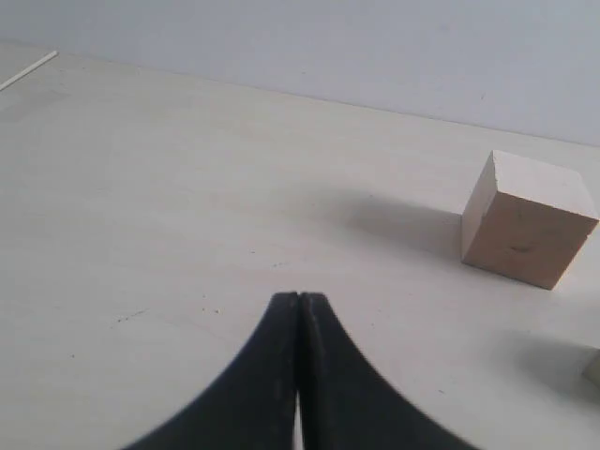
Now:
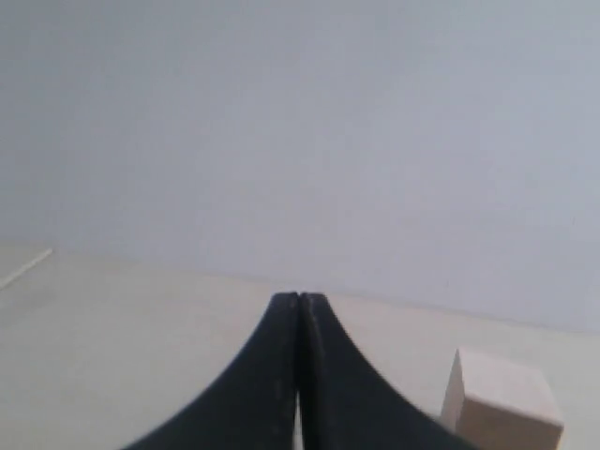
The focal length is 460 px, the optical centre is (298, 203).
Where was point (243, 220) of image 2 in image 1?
[259, 18]
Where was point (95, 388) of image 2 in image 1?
[117, 183]
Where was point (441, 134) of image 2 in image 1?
out of view
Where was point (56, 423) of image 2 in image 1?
[82, 212]
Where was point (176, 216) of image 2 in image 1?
[184, 12]
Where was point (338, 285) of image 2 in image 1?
[364, 94]
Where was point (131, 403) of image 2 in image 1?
[155, 197]
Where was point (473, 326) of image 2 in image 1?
[505, 137]
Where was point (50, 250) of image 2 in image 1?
[53, 52]
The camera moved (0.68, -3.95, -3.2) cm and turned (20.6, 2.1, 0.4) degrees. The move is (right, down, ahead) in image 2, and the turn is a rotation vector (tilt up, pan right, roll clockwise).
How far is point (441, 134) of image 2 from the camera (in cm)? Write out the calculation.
In image 1: out of view, so can't triangulate
Estimated depth ≈ 63.7 cm
